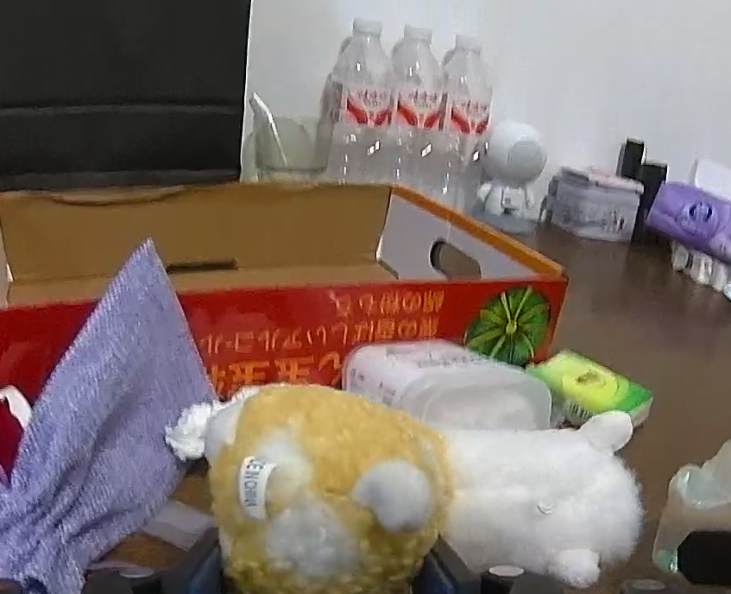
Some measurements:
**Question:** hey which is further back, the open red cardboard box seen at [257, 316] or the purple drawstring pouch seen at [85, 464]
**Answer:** the open red cardboard box

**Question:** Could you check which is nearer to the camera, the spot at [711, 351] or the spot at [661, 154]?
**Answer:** the spot at [711, 351]

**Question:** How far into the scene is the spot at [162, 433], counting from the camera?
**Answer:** roughly 253 mm

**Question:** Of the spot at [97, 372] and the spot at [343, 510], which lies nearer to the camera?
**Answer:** the spot at [343, 510]

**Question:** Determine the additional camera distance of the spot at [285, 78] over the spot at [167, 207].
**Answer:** roughly 224 mm

